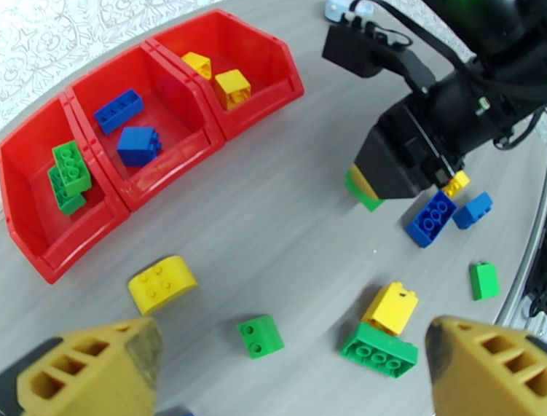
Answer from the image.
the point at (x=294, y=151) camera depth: 0.34m
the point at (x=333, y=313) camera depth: 0.27m
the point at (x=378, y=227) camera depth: 0.31m
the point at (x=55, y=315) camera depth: 0.24m
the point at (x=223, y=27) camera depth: 0.36m
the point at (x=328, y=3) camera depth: 0.46m
